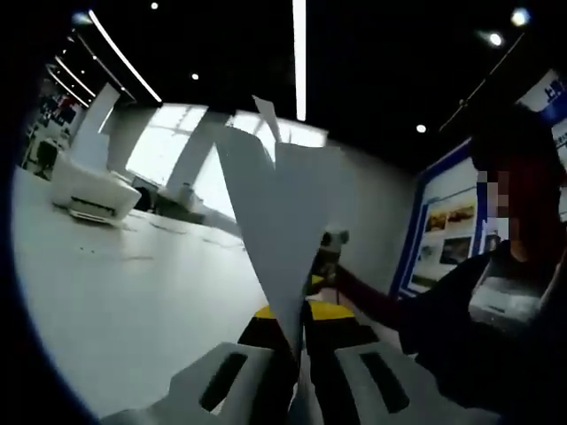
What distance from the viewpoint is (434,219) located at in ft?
5.615

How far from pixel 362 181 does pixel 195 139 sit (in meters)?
2.916

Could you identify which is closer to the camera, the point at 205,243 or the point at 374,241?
the point at 205,243

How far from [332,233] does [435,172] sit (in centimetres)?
241.8

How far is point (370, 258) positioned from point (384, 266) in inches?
9.01

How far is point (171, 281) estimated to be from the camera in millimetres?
376

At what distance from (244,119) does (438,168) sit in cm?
311.2

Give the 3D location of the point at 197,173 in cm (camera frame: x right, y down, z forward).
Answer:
(-166.9, -65.1, 268.6)

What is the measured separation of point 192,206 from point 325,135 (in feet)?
7.219

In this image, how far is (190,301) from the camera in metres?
0.335

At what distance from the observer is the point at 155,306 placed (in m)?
0.239

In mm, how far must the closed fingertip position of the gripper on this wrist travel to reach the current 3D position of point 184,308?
326

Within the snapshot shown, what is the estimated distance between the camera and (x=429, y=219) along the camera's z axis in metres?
1.822

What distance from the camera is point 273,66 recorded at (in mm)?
2011

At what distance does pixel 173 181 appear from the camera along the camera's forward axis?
2672mm

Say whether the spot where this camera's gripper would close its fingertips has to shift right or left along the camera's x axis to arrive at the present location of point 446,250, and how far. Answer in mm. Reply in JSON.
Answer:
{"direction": "right", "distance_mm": 1381}

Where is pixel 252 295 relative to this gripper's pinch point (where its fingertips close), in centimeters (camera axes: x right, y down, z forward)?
(-14.9, 21.9, 43.4)

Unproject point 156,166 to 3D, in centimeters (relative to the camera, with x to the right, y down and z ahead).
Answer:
(-275.4, -90.4, 274.4)

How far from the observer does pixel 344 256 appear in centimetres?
234.8

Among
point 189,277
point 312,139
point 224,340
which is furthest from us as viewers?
point 312,139

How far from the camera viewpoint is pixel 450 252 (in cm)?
125.3

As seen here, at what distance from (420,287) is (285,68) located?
3115 mm

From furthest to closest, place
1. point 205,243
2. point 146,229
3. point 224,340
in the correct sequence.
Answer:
1. point 205,243
2. point 146,229
3. point 224,340

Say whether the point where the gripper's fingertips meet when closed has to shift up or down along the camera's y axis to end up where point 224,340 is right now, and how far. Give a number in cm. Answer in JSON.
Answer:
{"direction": "down", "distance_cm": 18.0}

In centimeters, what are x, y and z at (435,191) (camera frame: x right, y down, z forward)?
(167.9, -26.3, 185.5)

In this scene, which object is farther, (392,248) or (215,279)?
(392,248)
